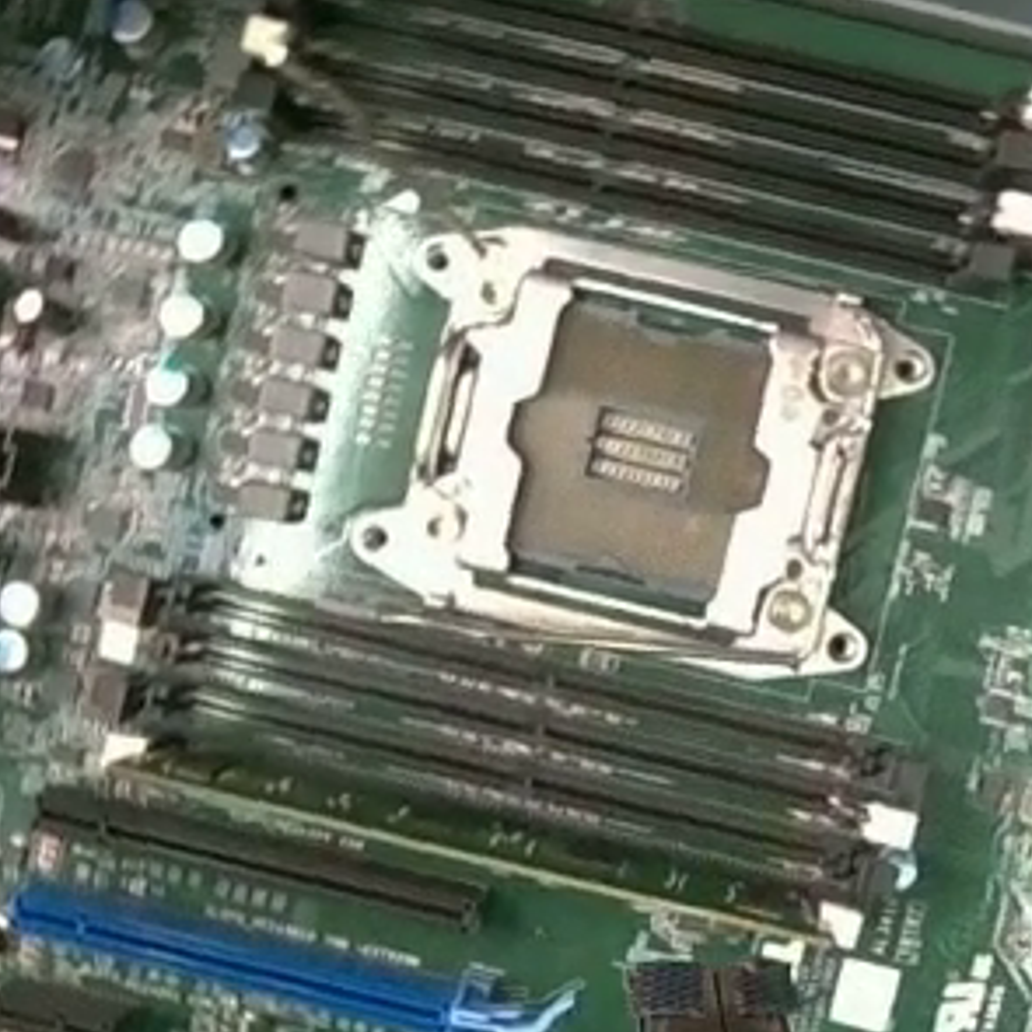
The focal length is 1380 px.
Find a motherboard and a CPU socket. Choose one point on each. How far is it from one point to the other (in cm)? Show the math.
Motherboard: at (536, 509), depth ≈ 27.0 cm
CPU socket: at (645, 421), depth ≈ 27.0 cm
Difference in the image plane ≈ 2.7 cm
Depth difference = 27.0 - 27.0 = 0.0 cm
Total distance = sqrt(difference in the image plane^2 + depth difference^2) = sqrt(2.7^2 + 0.0^2) = 2.7 cm
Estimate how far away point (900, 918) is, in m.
0.274
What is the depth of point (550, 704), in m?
0.274
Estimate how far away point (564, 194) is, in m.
0.268
